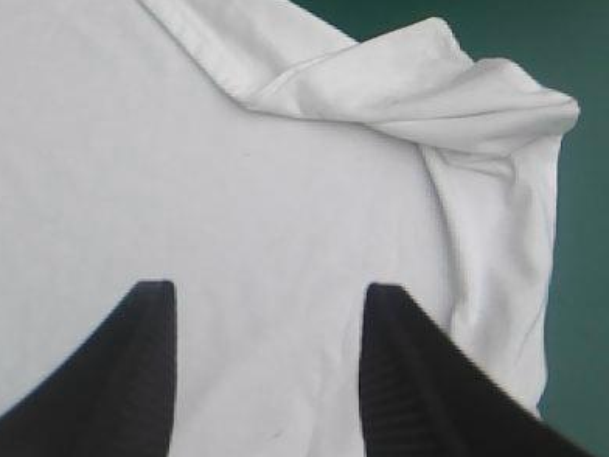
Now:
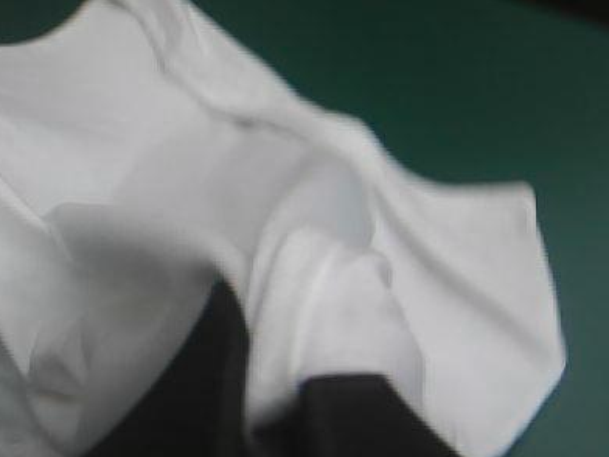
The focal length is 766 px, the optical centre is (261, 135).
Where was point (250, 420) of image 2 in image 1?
on the gripper
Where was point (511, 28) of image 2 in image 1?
out of view
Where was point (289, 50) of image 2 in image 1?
out of view
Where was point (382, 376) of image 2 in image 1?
on the gripper
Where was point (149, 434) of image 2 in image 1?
on the gripper
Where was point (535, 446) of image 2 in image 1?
hidden
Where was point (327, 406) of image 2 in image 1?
on the gripper
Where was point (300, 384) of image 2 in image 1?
on the gripper
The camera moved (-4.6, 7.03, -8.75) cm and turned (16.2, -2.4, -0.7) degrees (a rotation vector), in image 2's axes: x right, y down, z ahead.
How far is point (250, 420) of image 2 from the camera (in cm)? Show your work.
In image 1: it moves with the camera, so can't triangulate
Depth: about 9.7 cm
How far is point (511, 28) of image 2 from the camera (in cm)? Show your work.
In image 1: out of view, so can't triangulate
Depth: about 68.5 cm
